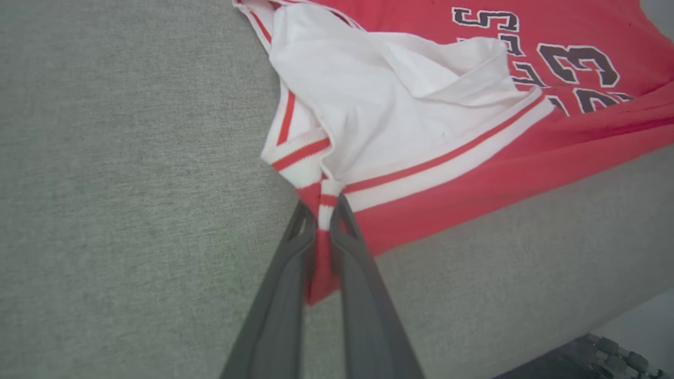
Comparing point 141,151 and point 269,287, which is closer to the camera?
point 269,287

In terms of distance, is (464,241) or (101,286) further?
(464,241)

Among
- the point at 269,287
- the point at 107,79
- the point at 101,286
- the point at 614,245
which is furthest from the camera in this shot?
the point at 614,245

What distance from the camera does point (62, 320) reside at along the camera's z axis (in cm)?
11.3

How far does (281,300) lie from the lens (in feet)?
0.202

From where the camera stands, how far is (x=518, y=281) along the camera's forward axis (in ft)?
0.506

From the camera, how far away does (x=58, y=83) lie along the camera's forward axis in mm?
142

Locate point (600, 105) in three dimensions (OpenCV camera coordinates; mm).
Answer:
(210, -60, 197)

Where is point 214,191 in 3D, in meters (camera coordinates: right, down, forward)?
(-0.065, 0.006, 0.136)

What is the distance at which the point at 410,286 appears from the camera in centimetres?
14.2

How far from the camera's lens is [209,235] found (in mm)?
131

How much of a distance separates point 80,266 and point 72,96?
0.316 ft

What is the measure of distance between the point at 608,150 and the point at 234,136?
260mm

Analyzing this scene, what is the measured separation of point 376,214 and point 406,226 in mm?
21

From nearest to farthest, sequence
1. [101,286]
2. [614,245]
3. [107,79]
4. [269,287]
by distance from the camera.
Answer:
[269,287] < [101,286] < [107,79] < [614,245]

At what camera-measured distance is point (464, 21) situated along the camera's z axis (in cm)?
20.6

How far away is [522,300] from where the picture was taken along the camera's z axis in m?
0.153

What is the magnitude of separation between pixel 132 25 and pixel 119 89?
5.1 centimetres

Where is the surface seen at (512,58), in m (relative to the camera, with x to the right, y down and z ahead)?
(0.141, -0.097, 0.203)

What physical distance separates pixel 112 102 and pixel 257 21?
0.329ft

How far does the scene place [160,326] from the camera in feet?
0.393

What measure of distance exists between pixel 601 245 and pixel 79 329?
0.310 metres
